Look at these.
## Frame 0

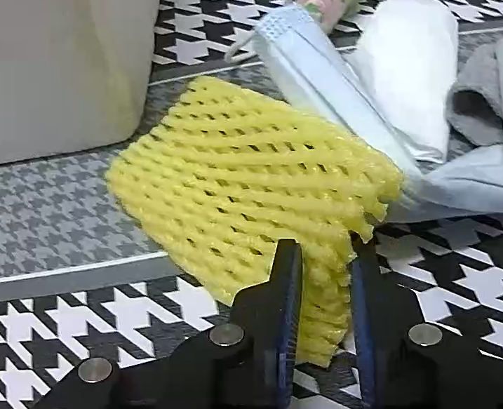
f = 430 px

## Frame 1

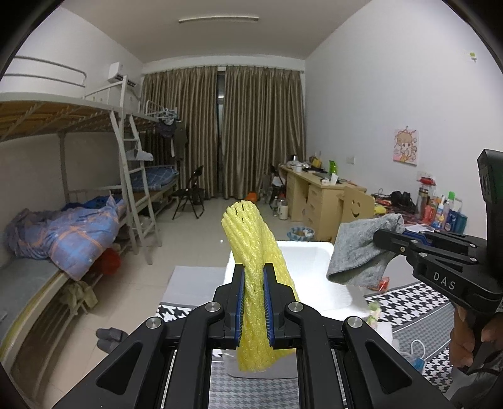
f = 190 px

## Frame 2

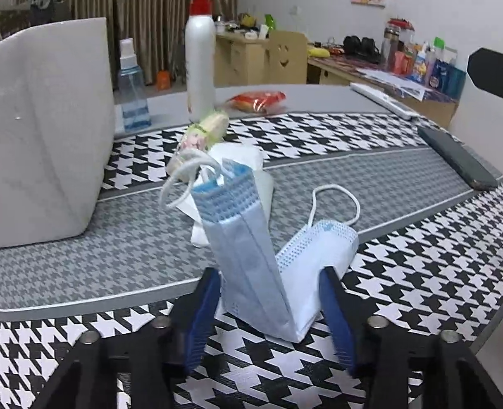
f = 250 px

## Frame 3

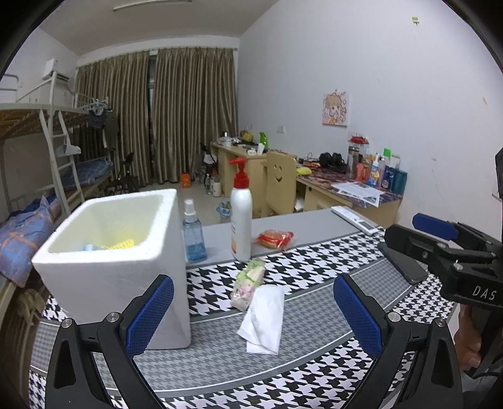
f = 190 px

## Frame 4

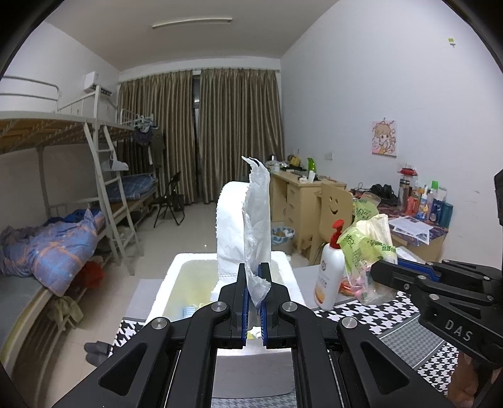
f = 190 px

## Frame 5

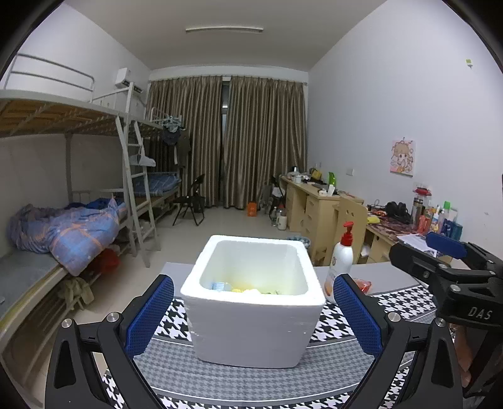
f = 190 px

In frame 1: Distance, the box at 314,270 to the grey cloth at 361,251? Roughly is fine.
159 millimetres.

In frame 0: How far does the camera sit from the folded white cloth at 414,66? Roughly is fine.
191 millimetres.

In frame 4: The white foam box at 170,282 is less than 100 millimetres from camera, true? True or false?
False.

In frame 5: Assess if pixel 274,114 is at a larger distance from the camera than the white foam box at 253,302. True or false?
True.

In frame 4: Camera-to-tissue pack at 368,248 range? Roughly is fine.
142 millimetres.

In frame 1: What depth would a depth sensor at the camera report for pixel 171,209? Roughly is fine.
3151 millimetres.

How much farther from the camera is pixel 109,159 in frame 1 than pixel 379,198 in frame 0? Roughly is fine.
2263 millimetres.

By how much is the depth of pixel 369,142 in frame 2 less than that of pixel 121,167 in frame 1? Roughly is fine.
1154 millimetres.

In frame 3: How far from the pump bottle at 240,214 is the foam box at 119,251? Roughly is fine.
229 millimetres.

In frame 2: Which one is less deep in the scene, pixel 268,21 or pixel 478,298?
Pixel 478,298.

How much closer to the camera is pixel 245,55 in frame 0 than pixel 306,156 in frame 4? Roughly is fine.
2566 millimetres.

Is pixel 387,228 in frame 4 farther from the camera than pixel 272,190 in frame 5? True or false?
False.

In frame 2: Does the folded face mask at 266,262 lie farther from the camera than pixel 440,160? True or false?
False.

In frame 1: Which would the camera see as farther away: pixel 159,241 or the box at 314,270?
Pixel 159,241.

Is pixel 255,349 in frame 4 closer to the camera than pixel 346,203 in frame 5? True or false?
True.

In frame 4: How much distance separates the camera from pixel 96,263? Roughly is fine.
1280 millimetres.

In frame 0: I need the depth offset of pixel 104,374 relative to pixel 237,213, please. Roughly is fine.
-66 millimetres.

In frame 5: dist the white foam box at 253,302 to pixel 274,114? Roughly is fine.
3945 millimetres.

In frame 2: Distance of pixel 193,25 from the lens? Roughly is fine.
244 millimetres.

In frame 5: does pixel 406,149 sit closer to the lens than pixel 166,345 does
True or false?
False.

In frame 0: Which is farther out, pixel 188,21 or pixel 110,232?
Pixel 188,21.

